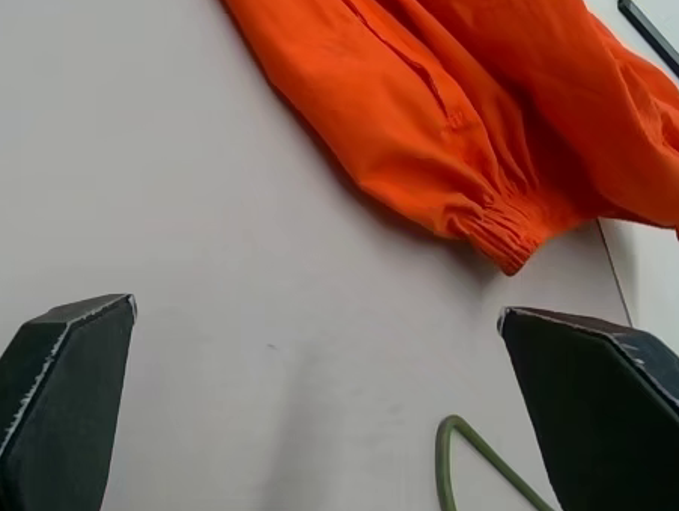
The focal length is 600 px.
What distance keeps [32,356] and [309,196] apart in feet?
0.538

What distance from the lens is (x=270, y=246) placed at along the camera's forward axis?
20.3cm

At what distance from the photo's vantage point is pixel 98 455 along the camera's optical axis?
0.256ft

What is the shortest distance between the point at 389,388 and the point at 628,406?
0.142 m

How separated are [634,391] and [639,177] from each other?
0.226 m

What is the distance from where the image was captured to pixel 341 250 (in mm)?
224

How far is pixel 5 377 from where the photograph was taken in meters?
0.062

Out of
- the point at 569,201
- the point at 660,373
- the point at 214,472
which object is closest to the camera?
the point at 660,373

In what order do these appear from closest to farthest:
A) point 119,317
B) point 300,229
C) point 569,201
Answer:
1. point 119,317
2. point 300,229
3. point 569,201

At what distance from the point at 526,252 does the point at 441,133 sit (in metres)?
0.059

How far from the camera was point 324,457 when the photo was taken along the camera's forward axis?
183mm

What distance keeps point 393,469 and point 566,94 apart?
169 millimetres

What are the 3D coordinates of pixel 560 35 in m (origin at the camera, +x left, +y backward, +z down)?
(-0.088, -0.252, -0.088)

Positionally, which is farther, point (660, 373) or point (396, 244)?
point (396, 244)

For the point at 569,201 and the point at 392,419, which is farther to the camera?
the point at 569,201

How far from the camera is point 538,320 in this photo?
94 mm

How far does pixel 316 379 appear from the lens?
193 millimetres

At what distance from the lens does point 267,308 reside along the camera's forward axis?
0.191 m

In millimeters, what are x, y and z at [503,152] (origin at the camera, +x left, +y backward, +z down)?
(-73, -278, -46)

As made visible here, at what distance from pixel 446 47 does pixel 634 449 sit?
8.96 inches

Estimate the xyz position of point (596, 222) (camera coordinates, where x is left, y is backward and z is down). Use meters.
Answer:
(-0.145, -0.352, -0.019)

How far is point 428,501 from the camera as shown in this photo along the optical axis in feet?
0.659
